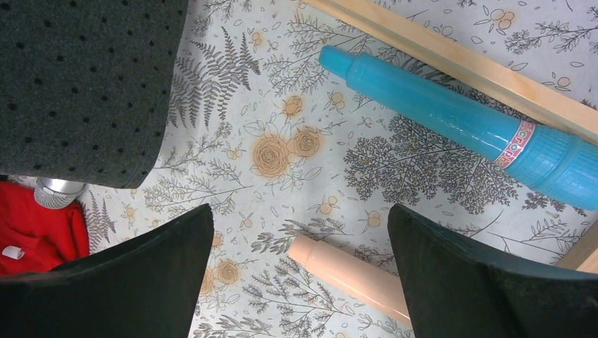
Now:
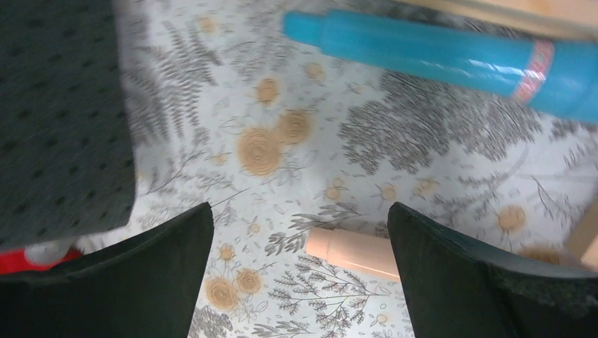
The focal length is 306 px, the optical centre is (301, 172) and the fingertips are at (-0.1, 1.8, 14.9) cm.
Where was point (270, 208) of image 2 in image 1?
[266, 209]
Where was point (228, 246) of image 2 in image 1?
[218, 234]
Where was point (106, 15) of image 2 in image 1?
[178, 10]
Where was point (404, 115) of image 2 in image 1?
[404, 155]
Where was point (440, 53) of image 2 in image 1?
[446, 111]
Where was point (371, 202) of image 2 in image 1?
[357, 225]
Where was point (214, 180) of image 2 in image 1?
[224, 171]
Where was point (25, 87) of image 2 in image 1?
[101, 48]
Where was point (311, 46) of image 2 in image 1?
[339, 78]
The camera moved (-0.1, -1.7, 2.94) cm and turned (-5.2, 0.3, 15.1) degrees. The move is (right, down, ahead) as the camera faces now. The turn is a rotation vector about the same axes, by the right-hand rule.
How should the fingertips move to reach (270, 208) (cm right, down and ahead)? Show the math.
In image 1: (266, 209)
Lens distortion: small
Corrected for the turn = (266, 209) rotated by (5.2, -0.3, -15.1) degrees = (272, 189)
Disparity in y = 189 - 208 = -19 px
Pixels from centre = 189 - 172 = 17 px
Depth = (focal length * move down - pixels from centre * move ahead) / disparity = (306 * (-1.7) - 17 * 2.94) / (-19) = (-520.2 - 49.98) / (-19) = -570.18 / (-19) = 30.0 cm
Right of the camera = (x - centre x) * depth / focal length = (270 - 301) * 30.0 / 306 = -3.0 cm
Down from the camera = (y - centre y) * depth / focal length = (208 - 172) * 30.0 / 306 = 3.5 cm
From the fingertips = (right, down, depth) - fingertips = (-3.0, 3.5, 30.0) - (-0.1, 1.8, 14.9) = (-2.9, 1.7, 15.1) cm
Between the fingers? no
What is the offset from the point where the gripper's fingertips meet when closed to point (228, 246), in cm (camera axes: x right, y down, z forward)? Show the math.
In image 1: (218, 234)
Lens distortion: small
Corrected for the turn = (218, 234) rotated by (5.2, -0.3, -15.1) degrees = (233, 225)
Disparity in y = 225 - 246 = -21 px
Pixels from centre = 225 - 172 = 53 px
Depth = (focal length * move down - pixels from centre * move ahead) / disparity = (306 * (-1.7) - 53 * 2.94) / (-21) = (-520.2 - 155.82) / (-21) = -676.02 / (-21) = 32.2 cm
Right of the camera = (x - centre x) * depth / focal length = (228 - 301) * 32.2 / 306 = -7.7 cm
Down from the camera = (y - centre y) * depth / focal length = (246 - 172) * 32.2 / 306 = 7.8 cm
From the fingertips = (right, down, depth) - fingertips = (-7.7, 7.8, 32.2) - (-0.1, 1.8, 14.9) = (-7.6, 6.0, 17.3) cm
Between the fingers? no
